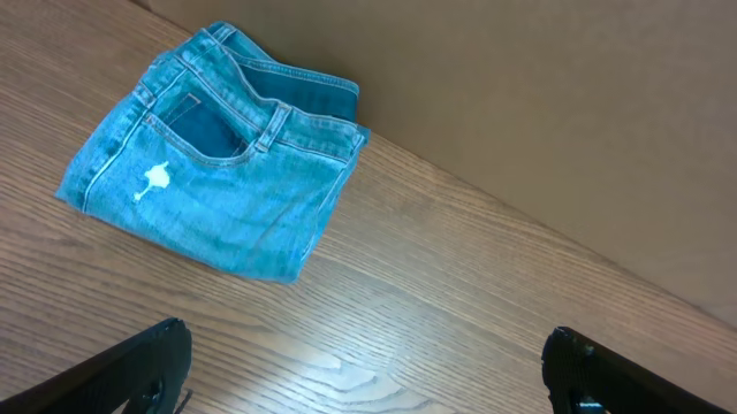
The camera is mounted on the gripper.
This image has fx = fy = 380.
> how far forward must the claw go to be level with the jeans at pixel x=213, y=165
Approximately 25.3 cm.
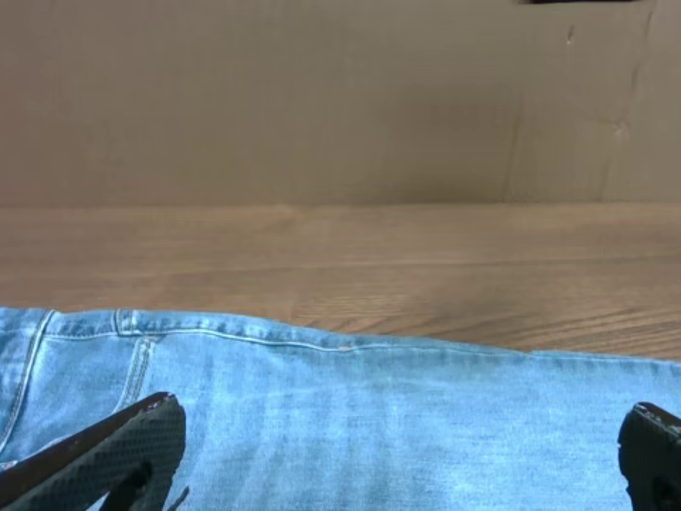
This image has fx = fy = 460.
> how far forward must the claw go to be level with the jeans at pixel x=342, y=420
Approximately 15.5 cm.
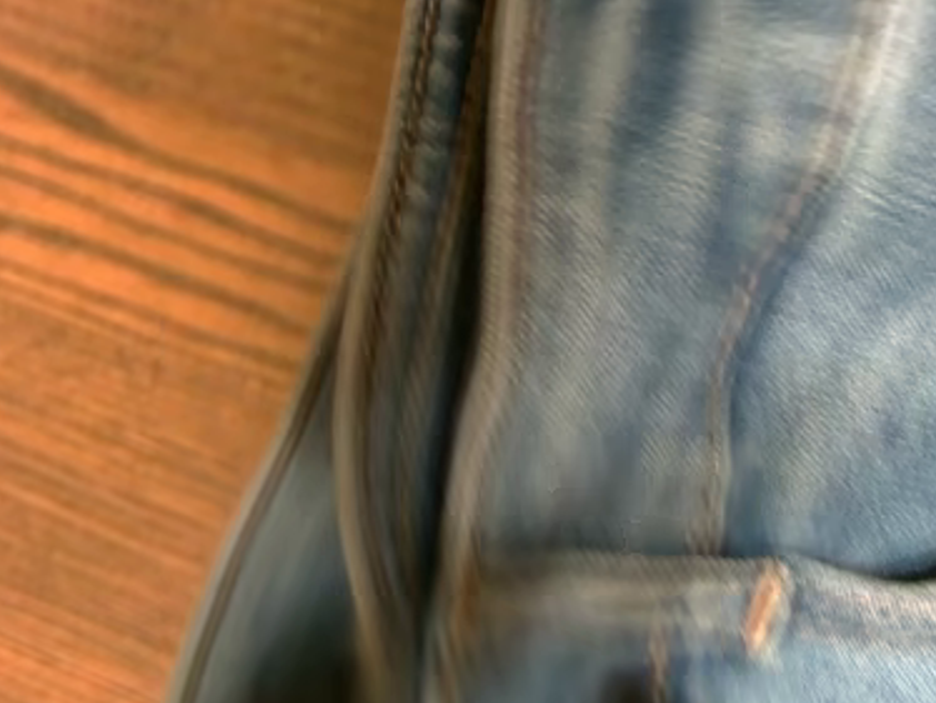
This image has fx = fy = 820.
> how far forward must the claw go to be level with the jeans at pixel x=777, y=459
Approximately 6.6 cm.
